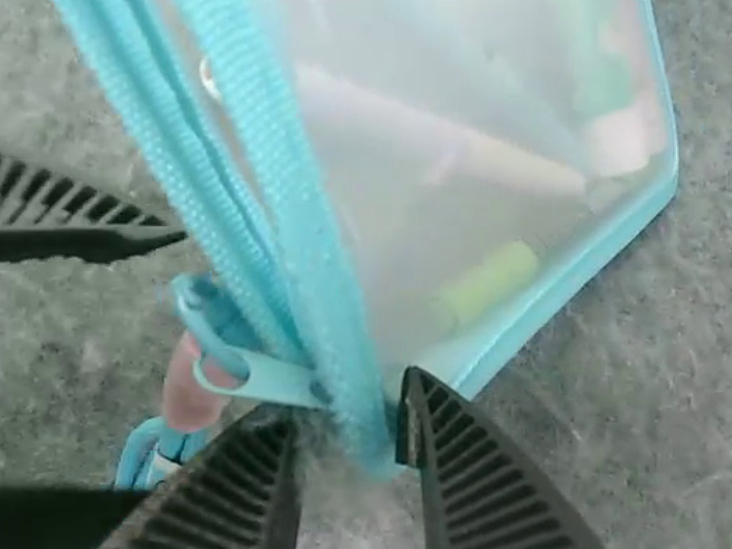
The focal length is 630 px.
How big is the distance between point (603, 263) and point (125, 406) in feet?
0.584

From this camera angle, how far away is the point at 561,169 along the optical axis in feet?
0.775

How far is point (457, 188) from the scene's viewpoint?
0.726 ft

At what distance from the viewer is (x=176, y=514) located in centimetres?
9.3

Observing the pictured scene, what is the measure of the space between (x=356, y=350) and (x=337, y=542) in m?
0.114

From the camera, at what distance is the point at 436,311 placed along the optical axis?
210mm

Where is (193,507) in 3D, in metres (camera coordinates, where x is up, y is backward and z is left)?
(-0.034, -0.093, 0.025)

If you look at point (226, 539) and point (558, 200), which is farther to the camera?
point (558, 200)

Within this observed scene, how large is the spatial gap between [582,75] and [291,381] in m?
0.184

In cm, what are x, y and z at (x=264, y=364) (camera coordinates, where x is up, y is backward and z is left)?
(-1.6, -11.5, 1.8)

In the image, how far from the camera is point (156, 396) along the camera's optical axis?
215mm

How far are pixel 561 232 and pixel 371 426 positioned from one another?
0.426 feet

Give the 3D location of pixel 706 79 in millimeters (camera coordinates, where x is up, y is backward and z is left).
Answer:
(85, -270, -148)

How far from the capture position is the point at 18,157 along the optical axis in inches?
5.80

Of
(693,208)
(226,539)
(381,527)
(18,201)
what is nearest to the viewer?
(226,539)

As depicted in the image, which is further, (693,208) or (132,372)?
(693,208)

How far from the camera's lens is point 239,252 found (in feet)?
0.361

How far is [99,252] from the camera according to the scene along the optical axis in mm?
157

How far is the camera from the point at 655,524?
0.729 feet

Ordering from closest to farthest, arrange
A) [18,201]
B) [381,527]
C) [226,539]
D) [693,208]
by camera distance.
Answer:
[226,539], [18,201], [381,527], [693,208]

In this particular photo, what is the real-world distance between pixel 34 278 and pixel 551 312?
0.590 ft

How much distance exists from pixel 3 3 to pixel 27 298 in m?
0.111

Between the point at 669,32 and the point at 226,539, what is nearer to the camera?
the point at 226,539
